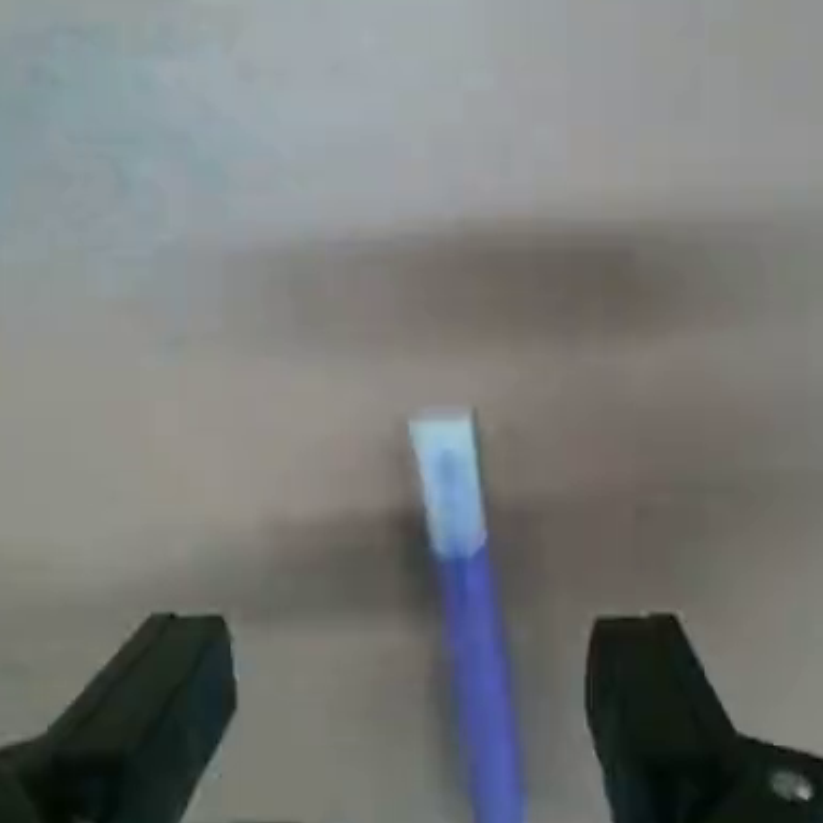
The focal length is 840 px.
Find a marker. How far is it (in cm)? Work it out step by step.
Pixel: (483, 668)
Edge pixels: (446, 638), (501, 629)
Size in the image = √((501 - 446)² + (638 - 629)²) = 56 px
Physical size ≈ 1.6 cm
Distance = focal length · physical size / size in the image = 840 · 1.6 / 56 = 24.0 cm
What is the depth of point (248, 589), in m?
0.238
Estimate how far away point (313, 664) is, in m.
0.243
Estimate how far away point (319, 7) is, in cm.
20.2
